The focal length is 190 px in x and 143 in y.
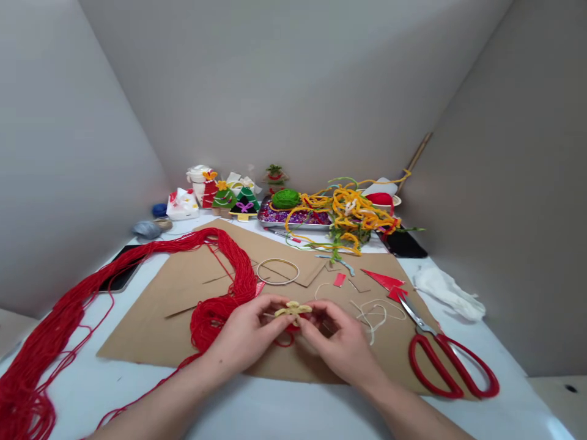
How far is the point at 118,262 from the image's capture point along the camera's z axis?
1.221 feet

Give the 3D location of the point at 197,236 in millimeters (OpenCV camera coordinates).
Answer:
(-256, 60, 478)

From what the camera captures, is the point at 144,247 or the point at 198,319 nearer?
the point at 198,319

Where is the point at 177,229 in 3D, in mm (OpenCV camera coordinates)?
(-350, 37, 532)

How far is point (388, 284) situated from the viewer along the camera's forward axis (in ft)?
1.365

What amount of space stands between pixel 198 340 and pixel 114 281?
26.2 centimetres

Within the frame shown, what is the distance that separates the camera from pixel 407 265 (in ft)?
1.550

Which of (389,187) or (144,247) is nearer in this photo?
(144,247)

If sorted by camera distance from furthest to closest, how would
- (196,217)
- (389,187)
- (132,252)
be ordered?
1. (389,187)
2. (196,217)
3. (132,252)

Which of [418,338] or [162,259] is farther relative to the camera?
[162,259]

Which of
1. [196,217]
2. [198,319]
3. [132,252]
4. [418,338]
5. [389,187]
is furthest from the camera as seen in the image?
[389,187]

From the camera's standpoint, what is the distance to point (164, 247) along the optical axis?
435 millimetres

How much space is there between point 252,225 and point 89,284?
0.405 m

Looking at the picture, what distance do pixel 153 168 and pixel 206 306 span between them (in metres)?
0.536

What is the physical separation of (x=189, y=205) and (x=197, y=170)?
14.7 centimetres

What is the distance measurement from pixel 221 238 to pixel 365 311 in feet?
1.186

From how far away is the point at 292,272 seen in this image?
1.350 feet

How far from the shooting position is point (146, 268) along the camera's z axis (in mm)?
400

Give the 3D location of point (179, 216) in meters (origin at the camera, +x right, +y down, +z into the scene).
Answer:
(-0.355, -0.015, 0.551)

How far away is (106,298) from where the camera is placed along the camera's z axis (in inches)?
13.17

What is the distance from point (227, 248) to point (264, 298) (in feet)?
0.729

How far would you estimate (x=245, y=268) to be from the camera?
39.1 centimetres

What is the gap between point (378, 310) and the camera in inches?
14.44
